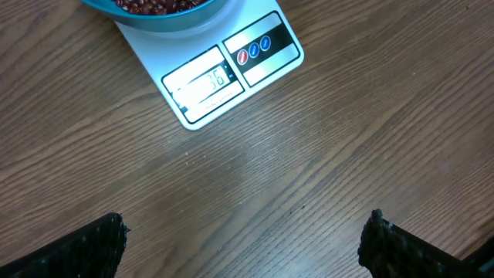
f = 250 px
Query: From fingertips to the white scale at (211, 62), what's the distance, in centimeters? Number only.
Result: 20.0
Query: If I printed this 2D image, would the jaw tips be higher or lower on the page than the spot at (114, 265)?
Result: higher
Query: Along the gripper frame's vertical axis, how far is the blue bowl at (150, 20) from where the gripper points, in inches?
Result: up 2.8
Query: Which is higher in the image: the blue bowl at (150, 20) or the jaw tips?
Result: the blue bowl at (150, 20)
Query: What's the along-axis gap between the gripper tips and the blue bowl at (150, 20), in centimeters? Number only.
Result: 13.2
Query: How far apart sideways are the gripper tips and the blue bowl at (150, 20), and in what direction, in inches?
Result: left 2.8
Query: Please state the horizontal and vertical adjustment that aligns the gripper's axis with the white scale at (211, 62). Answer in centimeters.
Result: left 3.6, up 3.0
